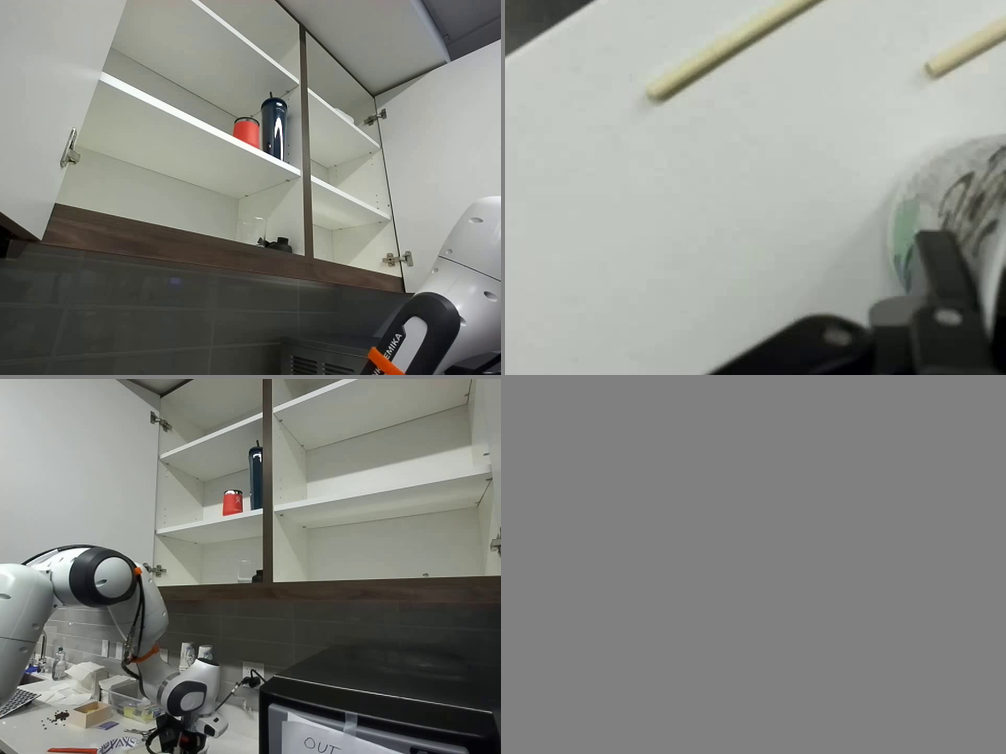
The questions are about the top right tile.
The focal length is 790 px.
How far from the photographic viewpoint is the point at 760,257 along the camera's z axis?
0.823ft

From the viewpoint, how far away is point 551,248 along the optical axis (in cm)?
24.8

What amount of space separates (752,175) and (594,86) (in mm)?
55

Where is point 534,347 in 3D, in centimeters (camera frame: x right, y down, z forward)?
(-7.0, 5.1, 25.4)

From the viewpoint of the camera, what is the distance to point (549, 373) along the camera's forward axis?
25.5cm

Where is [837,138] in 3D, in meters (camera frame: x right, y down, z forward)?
(0.026, -0.015, 0.245)

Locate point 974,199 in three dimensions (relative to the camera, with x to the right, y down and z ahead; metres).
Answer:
(0.048, 0.003, 0.168)

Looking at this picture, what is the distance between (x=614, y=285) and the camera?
0.25m

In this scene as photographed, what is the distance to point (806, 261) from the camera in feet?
0.82

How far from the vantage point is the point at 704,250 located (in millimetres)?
250

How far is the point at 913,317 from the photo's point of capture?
12.5cm

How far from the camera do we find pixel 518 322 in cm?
25.2

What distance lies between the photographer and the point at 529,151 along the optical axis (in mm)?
243

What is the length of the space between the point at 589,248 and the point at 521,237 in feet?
0.07

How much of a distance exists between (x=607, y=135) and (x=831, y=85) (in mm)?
70

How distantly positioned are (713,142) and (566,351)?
0.271 ft

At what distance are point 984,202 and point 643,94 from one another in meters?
0.12
